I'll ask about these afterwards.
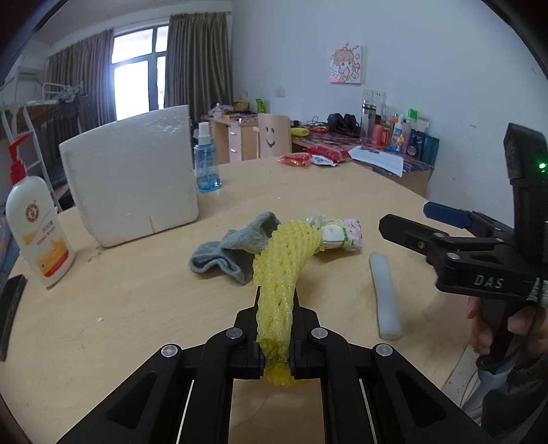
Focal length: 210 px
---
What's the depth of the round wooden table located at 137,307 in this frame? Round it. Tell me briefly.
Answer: Roughly 16 cm from the viewpoint.
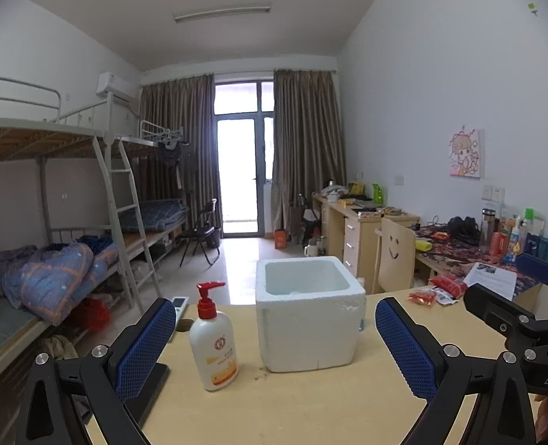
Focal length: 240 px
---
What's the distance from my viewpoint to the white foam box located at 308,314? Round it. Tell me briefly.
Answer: About 35 cm from the camera.
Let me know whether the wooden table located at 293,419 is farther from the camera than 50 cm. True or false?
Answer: false
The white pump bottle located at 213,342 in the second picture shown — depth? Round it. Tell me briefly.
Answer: It's 32 cm away.
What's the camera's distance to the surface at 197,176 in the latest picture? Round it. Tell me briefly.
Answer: I'd estimate 360 cm.
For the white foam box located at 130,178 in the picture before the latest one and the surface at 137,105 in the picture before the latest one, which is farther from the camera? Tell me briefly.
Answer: My answer is the surface at 137,105 in the picture before the latest one.
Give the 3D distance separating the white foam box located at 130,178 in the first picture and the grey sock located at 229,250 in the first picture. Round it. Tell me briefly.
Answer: About 15 cm, straight-line.
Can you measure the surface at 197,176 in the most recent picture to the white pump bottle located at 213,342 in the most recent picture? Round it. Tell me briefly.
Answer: About 357 cm, straight-line.
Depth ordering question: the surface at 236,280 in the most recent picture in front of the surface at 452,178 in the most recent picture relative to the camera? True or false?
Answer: false
